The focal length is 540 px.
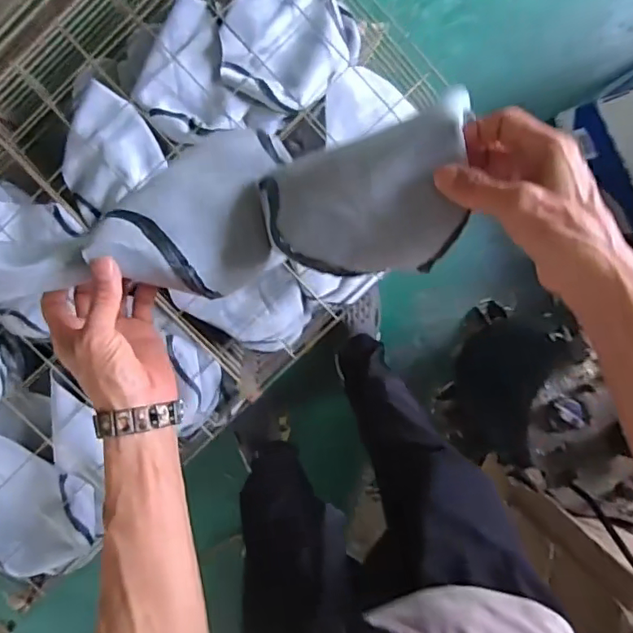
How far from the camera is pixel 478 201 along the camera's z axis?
0.357m

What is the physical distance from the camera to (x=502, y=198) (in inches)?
13.42

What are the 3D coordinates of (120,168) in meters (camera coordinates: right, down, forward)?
(-0.322, -0.242, 0.869)

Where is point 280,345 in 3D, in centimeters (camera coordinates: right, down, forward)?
(-6.6, 5.2, 98.3)

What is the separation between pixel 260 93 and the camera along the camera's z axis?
2.870 ft

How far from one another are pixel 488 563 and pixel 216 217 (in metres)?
0.447

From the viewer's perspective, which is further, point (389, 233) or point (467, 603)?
point (467, 603)

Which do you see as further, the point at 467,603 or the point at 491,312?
the point at 491,312

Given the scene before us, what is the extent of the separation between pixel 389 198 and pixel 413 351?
1.007 meters

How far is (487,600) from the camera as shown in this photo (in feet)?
1.730

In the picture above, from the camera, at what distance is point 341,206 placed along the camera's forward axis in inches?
15.58

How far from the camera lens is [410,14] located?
4.289 ft

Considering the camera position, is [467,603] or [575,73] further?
[575,73]

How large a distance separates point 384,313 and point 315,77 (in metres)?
0.603

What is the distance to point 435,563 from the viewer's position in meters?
0.571

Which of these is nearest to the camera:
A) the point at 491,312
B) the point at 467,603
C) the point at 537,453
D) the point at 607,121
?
the point at 467,603

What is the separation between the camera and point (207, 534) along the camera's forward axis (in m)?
1.305

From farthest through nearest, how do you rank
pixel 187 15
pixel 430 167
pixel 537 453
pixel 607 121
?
pixel 607 121 → pixel 537 453 → pixel 187 15 → pixel 430 167

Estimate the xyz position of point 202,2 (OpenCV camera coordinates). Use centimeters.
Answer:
(-18.5, -51.4, 86.5)

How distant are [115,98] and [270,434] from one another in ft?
2.714

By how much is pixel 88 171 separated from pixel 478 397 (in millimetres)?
978

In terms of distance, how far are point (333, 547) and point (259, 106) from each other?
706 millimetres

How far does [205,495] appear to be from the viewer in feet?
4.303
